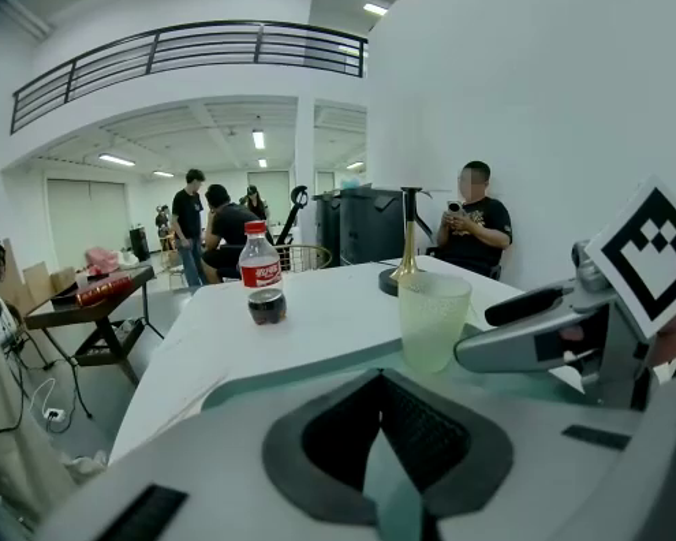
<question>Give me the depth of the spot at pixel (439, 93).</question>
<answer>About 4.2 ft.</answer>
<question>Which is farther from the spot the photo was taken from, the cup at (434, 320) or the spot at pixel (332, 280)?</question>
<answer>The spot at pixel (332, 280).</answer>
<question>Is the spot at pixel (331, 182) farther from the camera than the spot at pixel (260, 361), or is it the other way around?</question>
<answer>The spot at pixel (331, 182).</answer>
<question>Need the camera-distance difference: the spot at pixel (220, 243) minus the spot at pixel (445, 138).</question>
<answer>About 1.2 ft.</answer>
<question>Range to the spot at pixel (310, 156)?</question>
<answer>About 8.2 ft.</answer>
